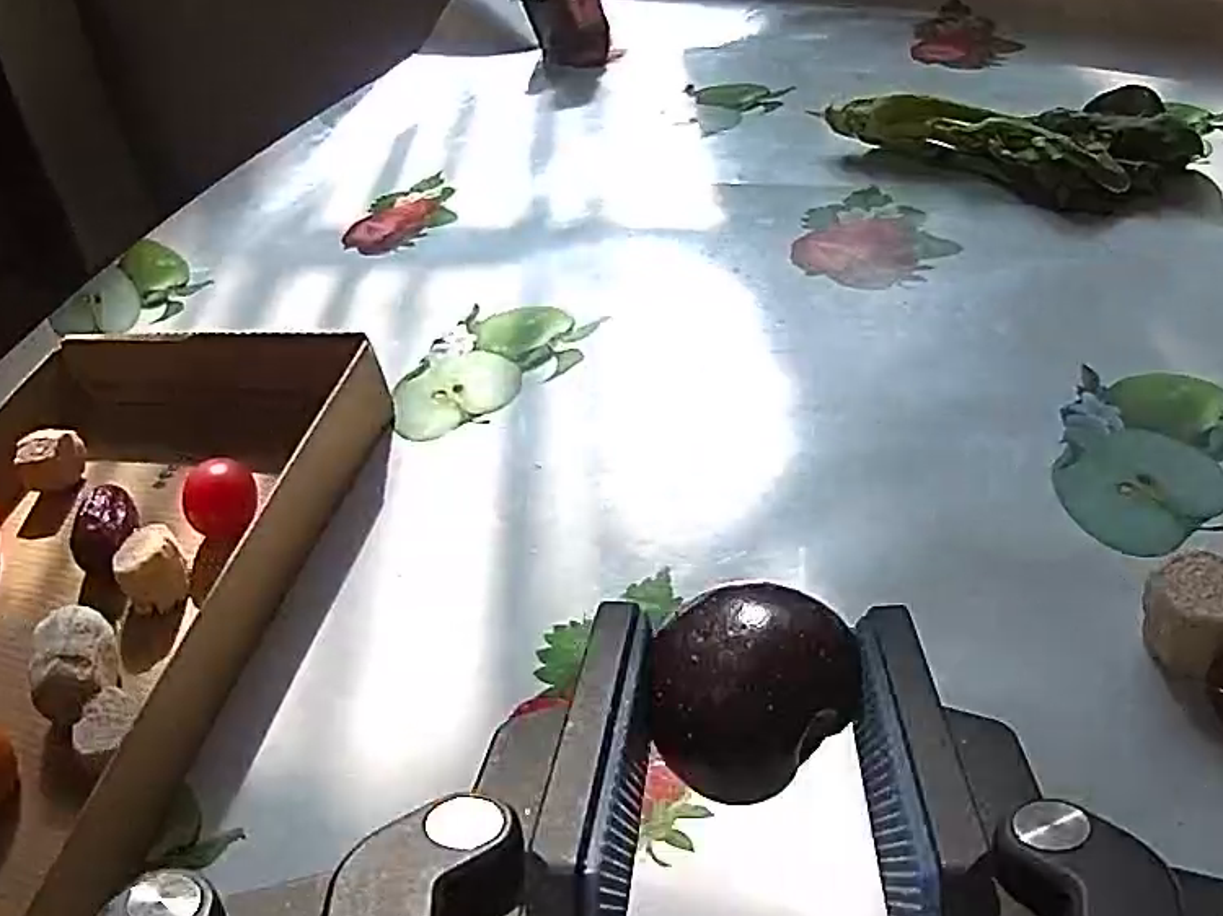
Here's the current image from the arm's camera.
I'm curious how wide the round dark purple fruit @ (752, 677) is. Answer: 1.0 inches
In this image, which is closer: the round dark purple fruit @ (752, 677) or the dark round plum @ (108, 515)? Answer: the round dark purple fruit
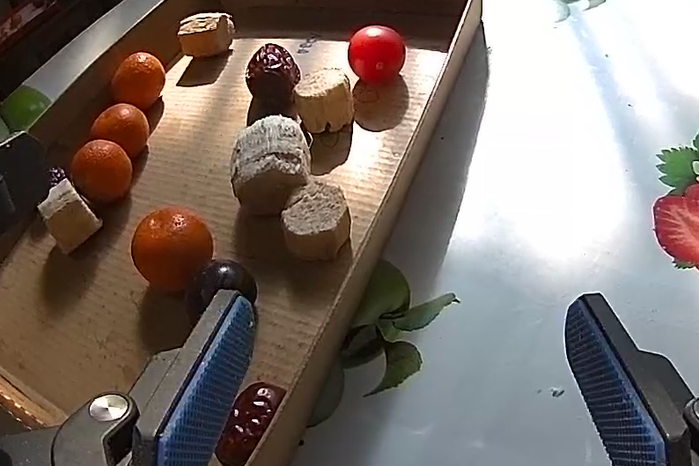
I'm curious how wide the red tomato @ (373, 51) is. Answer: 1.1 inches
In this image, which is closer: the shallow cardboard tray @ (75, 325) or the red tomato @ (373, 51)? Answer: the shallow cardboard tray
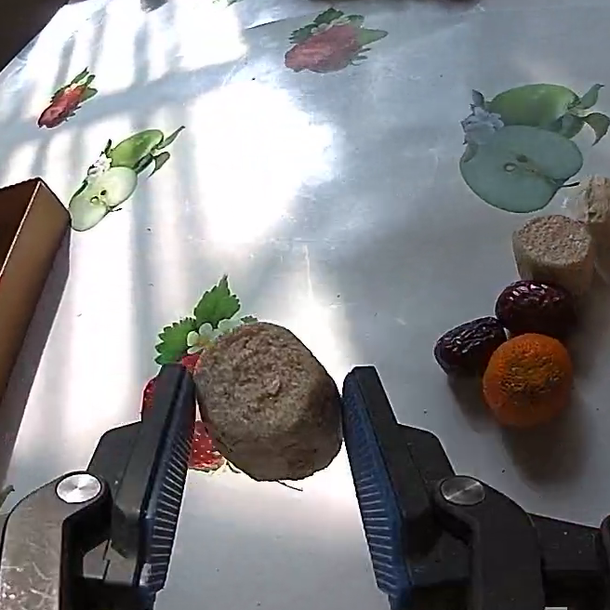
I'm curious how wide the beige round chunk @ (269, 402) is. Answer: 1.1 inches
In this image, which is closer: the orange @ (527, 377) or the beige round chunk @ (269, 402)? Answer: the beige round chunk
